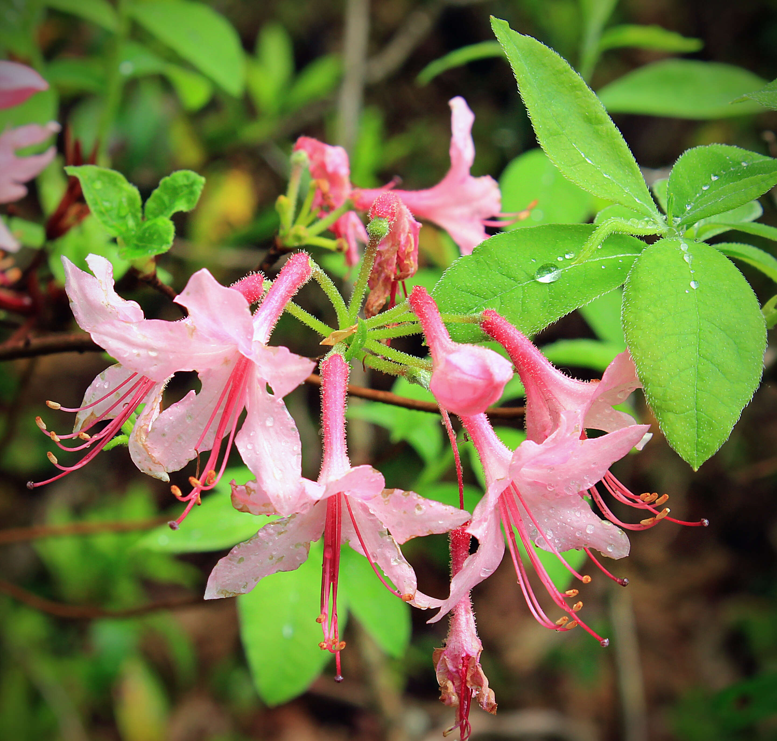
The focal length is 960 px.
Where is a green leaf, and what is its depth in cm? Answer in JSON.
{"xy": [693, 342], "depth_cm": 16.2}
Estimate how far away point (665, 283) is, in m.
0.17
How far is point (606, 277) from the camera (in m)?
0.18
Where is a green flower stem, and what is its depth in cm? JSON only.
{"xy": [367, 266], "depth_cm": 18.9}
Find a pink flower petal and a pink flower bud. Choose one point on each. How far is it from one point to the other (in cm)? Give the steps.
Pink flower petal: pixel (266, 553), depth ≈ 17.7 cm
Pink flower bud: pixel (458, 363), depth ≈ 16.5 cm
Offset across the image ≈ 4.9 cm
Depth offset = 17.7 − 16.5 = 1.2 cm
Total distance = √(offset across the image² + depth offset²) = √(4.9² + 1.2²) = 5.0 cm
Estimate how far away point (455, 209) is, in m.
0.24
